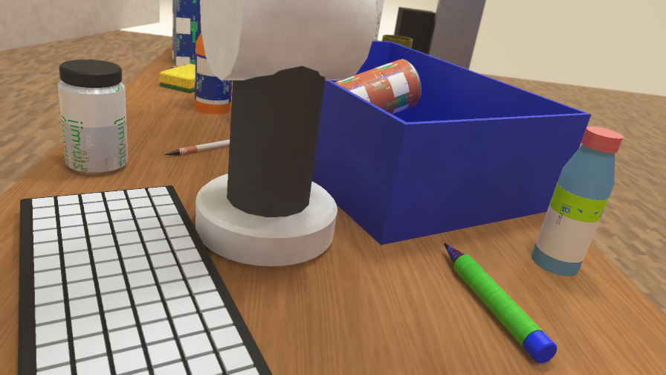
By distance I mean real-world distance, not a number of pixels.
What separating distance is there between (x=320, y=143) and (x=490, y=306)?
0.253 metres

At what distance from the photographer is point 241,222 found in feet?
1.342

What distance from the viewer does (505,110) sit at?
64.8 cm

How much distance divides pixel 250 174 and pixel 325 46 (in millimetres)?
118

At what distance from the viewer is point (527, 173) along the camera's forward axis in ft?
1.781

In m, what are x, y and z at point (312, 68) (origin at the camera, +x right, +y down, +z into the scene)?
(-0.015, -0.090, 0.380)

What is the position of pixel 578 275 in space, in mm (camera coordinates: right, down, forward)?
(232, 83, 474)

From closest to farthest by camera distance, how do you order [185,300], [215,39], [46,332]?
[46,332]
[185,300]
[215,39]

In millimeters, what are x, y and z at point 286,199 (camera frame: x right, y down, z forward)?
(-39, 10, 421)

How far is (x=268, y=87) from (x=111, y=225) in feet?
0.582

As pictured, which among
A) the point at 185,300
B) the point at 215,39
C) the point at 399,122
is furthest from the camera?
the point at 399,122

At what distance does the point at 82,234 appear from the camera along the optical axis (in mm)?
396

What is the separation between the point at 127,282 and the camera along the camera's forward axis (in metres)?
0.355

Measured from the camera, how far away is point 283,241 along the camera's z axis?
1.331 feet

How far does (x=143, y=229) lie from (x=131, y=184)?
0.119 m

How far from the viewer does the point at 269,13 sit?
0.334m

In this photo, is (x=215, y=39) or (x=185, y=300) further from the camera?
(x=215, y=39)

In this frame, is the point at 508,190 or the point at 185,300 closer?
the point at 185,300

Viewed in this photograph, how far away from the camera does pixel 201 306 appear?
338 millimetres

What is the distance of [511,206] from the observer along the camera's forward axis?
0.554 m

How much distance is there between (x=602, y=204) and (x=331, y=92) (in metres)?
0.277

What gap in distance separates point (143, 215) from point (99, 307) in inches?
4.67

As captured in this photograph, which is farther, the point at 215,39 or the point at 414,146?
the point at 414,146
